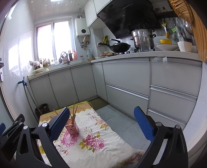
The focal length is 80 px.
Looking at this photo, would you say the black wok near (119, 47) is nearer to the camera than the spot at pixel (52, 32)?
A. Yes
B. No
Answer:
A
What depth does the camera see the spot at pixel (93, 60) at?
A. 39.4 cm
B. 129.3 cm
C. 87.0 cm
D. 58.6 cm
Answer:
B
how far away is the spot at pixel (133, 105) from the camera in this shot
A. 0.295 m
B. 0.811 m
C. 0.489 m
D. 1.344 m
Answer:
B
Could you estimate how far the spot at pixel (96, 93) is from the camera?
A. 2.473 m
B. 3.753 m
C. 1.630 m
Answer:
C
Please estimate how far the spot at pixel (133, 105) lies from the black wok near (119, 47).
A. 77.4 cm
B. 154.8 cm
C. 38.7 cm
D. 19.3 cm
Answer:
A
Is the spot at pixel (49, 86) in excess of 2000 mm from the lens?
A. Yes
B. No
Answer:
B
